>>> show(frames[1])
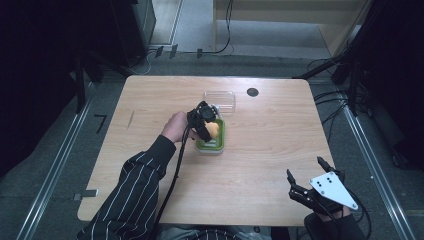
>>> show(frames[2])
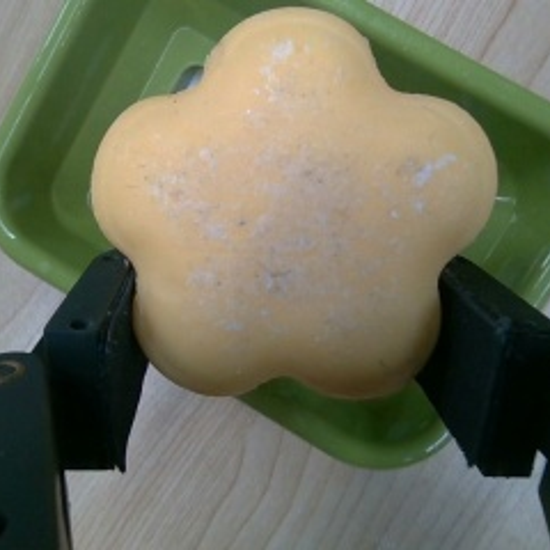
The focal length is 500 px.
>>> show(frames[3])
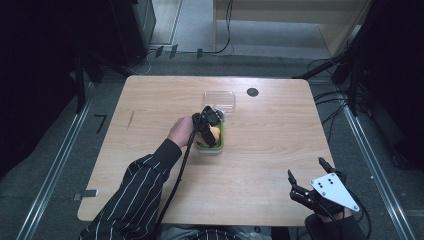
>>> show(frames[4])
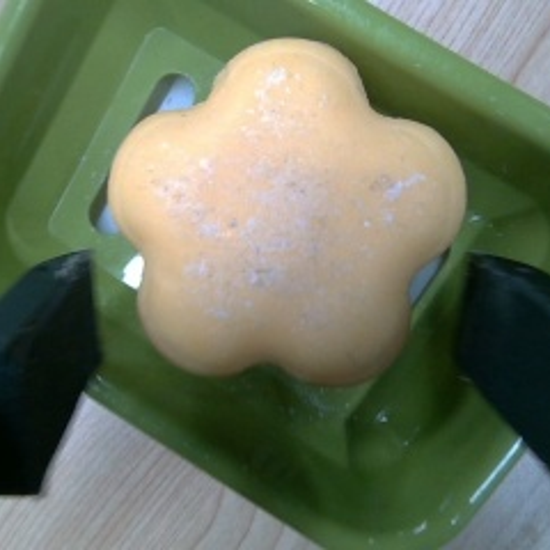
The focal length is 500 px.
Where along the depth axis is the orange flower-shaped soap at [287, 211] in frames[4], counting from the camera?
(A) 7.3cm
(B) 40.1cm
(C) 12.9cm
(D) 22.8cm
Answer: A
